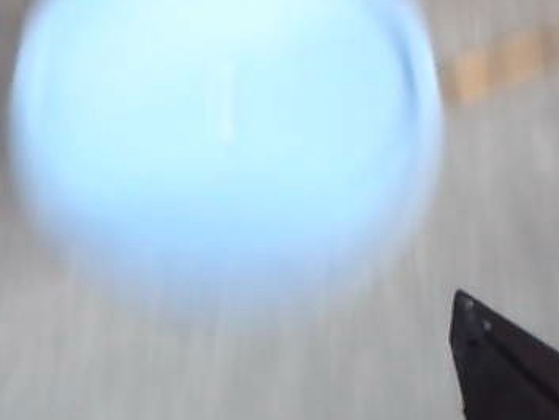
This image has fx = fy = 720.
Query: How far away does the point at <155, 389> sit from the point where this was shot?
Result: Roughly 24.9 centimetres
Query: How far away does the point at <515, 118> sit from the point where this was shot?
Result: Roughly 26.4 centimetres
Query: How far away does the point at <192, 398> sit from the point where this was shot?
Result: Roughly 25.1 centimetres
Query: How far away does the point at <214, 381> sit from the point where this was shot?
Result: Roughly 25.2 centimetres
